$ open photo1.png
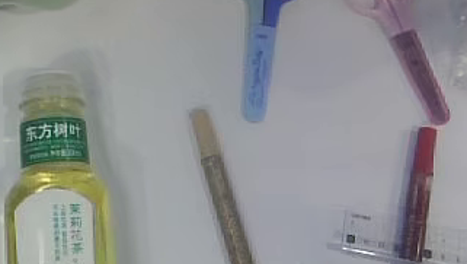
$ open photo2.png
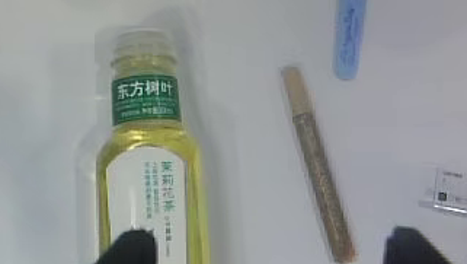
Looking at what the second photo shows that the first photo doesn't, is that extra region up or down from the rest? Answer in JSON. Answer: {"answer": "down"}
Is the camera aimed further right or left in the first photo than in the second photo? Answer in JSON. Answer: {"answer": "right"}
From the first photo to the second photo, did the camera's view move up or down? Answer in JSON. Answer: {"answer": "down"}
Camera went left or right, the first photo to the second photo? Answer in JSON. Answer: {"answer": "left"}
